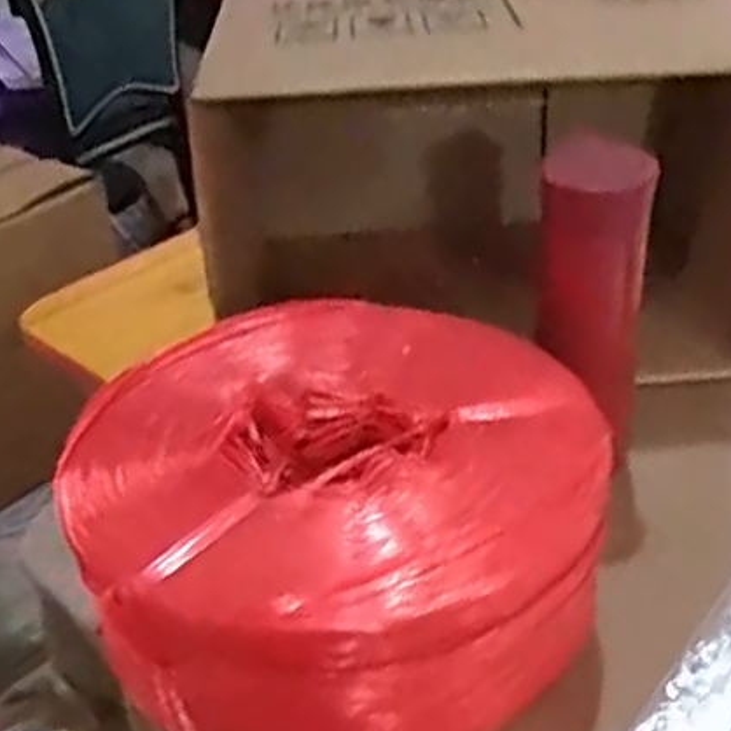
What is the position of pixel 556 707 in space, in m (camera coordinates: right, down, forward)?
(0.103, 0.184, 0.531)

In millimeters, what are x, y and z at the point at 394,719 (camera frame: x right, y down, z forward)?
(14, 178, 499)

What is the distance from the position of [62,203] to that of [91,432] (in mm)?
1140

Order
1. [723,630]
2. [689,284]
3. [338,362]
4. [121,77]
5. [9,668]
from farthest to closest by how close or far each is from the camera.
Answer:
[121,77] → [9,668] → [689,284] → [338,362] → [723,630]

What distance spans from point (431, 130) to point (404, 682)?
0.572 m

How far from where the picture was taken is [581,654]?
0.541 meters

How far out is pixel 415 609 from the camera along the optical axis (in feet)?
1.493

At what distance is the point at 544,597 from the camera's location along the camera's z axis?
1.610ft

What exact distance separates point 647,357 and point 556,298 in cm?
16.2

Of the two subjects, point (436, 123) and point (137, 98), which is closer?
point (436, 123)

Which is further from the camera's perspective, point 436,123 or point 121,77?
point 121,77

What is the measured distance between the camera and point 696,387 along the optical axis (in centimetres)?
77.1

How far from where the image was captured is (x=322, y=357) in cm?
60.1

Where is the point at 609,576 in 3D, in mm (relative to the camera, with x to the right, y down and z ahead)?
(152, 131, 618)

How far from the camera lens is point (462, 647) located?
47.9cm

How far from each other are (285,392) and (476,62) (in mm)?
322

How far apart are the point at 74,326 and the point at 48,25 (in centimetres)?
97.5

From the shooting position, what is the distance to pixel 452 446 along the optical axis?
531mm

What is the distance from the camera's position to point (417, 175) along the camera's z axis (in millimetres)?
964

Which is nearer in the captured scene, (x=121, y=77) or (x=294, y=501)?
(x=294, y=501)

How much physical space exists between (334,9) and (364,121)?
0.100 meters

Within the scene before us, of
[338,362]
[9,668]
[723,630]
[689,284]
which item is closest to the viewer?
[723,630]

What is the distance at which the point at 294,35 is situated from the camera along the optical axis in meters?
0.730
